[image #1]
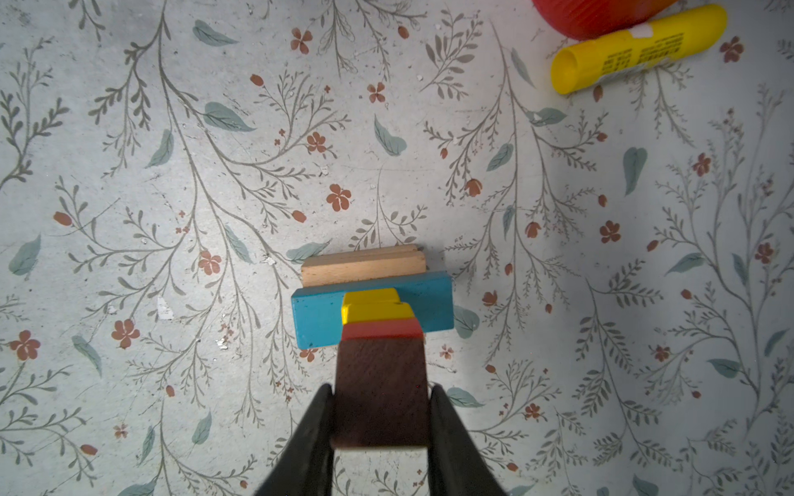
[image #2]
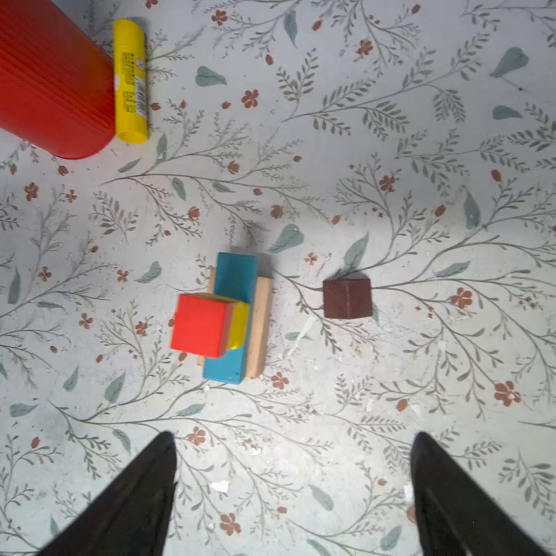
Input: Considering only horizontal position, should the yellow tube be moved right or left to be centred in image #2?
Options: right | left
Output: right
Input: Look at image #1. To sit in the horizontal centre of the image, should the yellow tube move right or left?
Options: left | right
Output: left
